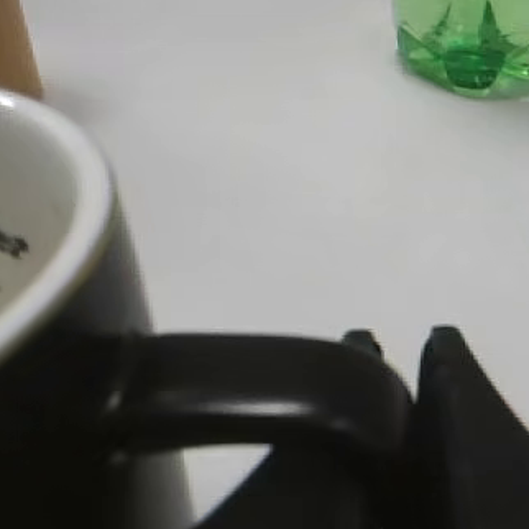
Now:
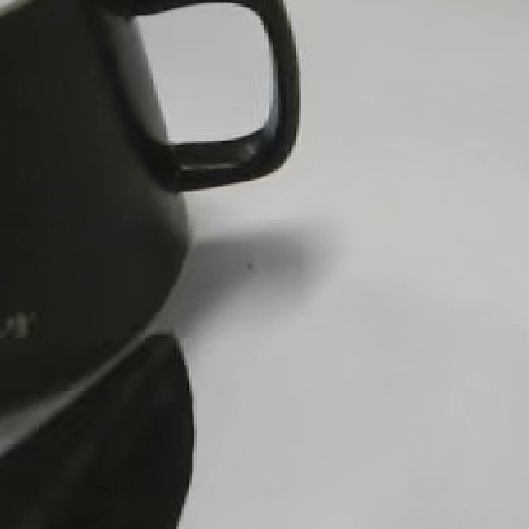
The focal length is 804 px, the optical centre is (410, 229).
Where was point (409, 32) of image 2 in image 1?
[471, 214]
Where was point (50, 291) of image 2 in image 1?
out of view
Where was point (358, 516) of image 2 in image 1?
out of view
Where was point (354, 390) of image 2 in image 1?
out of view
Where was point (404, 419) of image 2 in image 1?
out of view
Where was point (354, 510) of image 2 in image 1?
out of view
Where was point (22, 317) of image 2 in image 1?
out of view
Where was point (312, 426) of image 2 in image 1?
out of view
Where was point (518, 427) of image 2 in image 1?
out of view
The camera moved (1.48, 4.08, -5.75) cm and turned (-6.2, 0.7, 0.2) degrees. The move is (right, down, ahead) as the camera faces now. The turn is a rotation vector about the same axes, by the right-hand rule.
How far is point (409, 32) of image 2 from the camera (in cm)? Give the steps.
Same point in image 1: (471, 214)
Lens distortion: small
Without the rotation = (471, 214) rotated by (6.2, -0.7, -0.2) degrees = (461, 126)
Shift in y = 126 - 32 = 94 px
Pixels from centre = 126 - 229 = -103 px
Depth = (focal length * move down - pixels from centre * move ahead) / shift = (804 * 4.08 - (-103) * (-5.75)) / 94 = (3280.32 - 592.25) / 94 = 2688.07 / 94 = 28.6 cm
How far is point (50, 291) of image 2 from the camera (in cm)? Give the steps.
Same point in image 1: out of view, so can't triangulate
Depth ~ 15.5 cm
